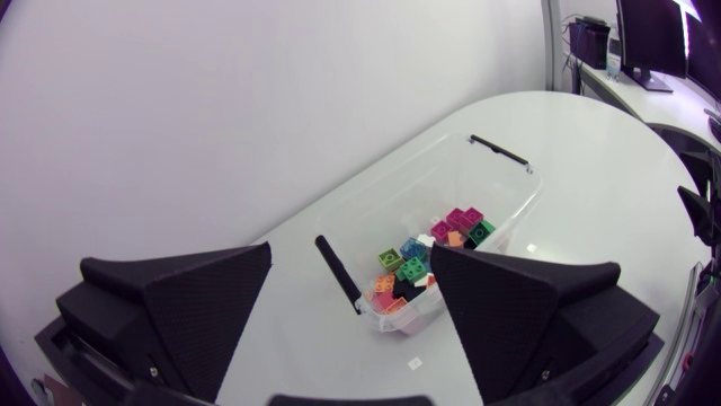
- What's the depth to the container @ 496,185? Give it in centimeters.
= 35.7
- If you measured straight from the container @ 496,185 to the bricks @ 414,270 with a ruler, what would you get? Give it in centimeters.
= 18.9
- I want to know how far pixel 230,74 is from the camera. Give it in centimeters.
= 43.7
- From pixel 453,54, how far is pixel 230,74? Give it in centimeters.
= 65.0
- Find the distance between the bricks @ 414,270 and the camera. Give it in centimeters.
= 38.5
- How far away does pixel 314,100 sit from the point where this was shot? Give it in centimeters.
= 55.8
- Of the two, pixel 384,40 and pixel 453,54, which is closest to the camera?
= pixel 384,40
